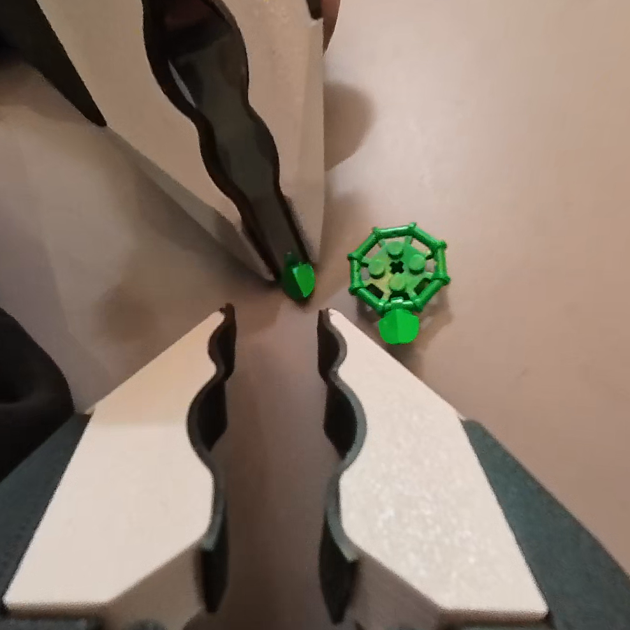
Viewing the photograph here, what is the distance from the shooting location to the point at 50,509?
70mm

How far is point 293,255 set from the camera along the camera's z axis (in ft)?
0.535

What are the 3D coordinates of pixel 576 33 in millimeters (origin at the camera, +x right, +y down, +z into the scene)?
(83, -89, 181)

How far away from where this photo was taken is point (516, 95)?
0.178m

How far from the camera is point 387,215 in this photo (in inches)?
6.76

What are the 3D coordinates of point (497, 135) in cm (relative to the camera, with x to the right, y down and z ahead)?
(5.6, -5.6, 17.4)

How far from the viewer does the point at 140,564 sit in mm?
64

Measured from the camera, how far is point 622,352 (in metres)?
0.141

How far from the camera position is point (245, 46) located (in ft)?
0.451

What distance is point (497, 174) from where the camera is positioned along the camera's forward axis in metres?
0.169

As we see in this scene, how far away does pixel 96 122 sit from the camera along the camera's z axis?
5.62 inches

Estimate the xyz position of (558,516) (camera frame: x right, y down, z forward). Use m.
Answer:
(0.035, 0.030, 0.076)
